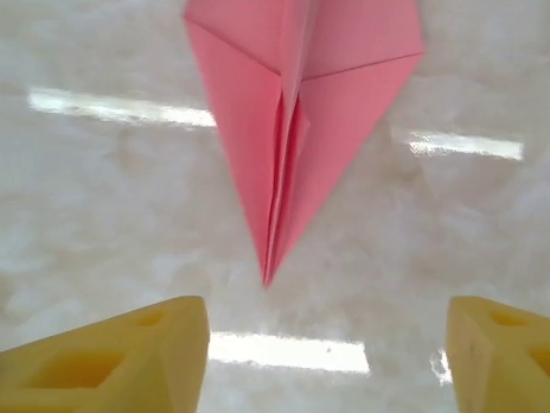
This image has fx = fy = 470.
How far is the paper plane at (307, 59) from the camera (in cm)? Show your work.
Real size: about 9.8 cm
Edges: (203, 78), (421, 40)
Size in the image = sqrt((421 - 203)^2 + (78 - 40)^2) = 221 px
Distance from the camera = focal length * real size / size in the image = 470 * 9.8 / 221 = 20.8 cm
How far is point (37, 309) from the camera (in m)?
0.23
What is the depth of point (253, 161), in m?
0.21
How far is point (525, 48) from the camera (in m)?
0.21
